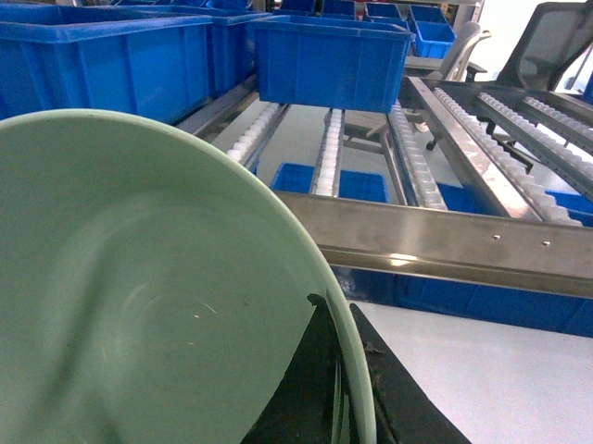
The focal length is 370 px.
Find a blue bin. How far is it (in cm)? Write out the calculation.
Pixel: (299, 76)
Endpoints: (256, 56), (402, 69)
Size in the image = sqrt((402 - 256)^2 + (69 - 56)^2) = 147 px
True size: about 33.2 cm
Depth = focal length * true size / size in the image = 370 * 33.2 / 147 = 83.6 cm
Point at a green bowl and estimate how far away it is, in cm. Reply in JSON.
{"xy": [159, 275], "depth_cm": 11.4}
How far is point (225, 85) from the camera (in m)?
0.852
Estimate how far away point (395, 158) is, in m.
0.716
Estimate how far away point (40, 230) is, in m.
0.102
